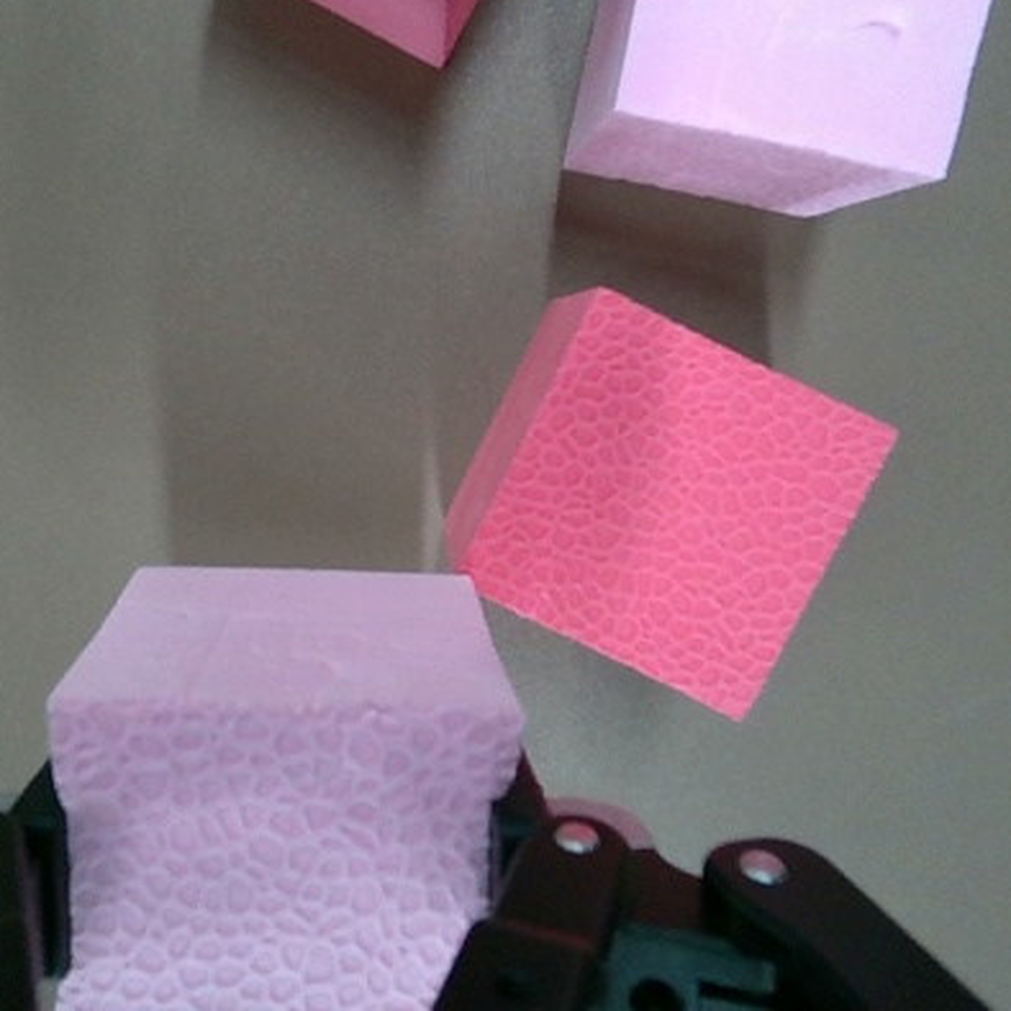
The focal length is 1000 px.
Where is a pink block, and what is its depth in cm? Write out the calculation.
Location: (663, 496)
Opposite edges: (589, 644), (730, 353)
Span in pixels = √((730 − 589)² + (644 − 353)²) = 323 px
Physical span ≈ 5.8 cm
Distance from the camera = focal length × physical span ÷ span in pixels = 1000 × 5.8 ÷ 323 = 18.0 cm
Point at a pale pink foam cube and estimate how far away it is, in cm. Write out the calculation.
Location: (286, 747)
Opposite edges: (57, 789), (504, 789)
Span in pixels = 504 − 57 = 447 px
Physical span ≈ 5.7 cm
Distance from the camera = focal length × physical span ÷ span in pixels = 1000 × 5.7 ÷ 447 = 12.8 cm
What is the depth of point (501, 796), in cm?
12.8
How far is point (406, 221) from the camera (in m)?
0.238
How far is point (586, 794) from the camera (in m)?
0.246
